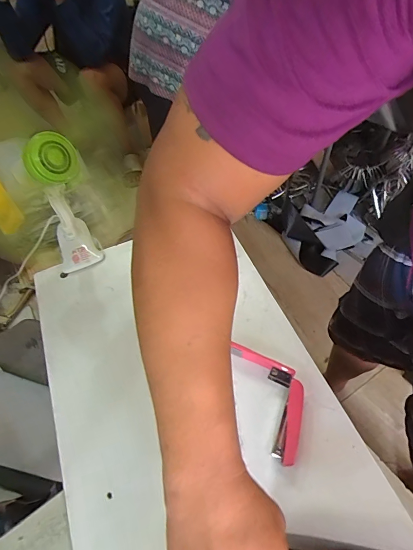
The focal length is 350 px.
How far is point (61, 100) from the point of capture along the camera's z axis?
1733 millimetres

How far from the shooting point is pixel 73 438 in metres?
0.492

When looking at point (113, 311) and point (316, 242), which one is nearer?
point (113, 311)

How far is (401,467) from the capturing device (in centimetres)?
112.0

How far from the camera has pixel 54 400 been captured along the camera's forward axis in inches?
20.72

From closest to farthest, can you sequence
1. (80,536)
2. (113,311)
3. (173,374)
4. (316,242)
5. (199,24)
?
(173,374) < (80,536) < (113,311) < (199,24) < (316,242)

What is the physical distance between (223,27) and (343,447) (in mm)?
498

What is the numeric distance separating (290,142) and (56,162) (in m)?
0.385

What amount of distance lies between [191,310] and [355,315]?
22.19 inches

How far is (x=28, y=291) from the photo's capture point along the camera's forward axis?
1524mm

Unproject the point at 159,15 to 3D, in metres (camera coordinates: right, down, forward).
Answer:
(-0.115, -0.633, 0.844)

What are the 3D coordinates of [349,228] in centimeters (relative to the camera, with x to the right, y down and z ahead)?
(68.7, -22.3, 166.0)

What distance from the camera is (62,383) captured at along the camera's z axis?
54.2cm

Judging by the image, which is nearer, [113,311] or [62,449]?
[62,449]

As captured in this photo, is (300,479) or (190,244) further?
(300,479)

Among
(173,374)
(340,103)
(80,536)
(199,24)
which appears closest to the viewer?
(340,103)

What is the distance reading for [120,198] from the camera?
5.690ft

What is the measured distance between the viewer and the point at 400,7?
0.164 meters

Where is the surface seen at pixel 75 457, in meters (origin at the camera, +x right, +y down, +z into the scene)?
(-0.180, 0.251, 0.476)

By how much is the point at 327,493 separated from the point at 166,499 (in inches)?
11.08

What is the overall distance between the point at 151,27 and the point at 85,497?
1.032 metres

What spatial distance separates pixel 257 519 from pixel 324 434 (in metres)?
0.262

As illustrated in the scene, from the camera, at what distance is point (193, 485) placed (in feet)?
0.821
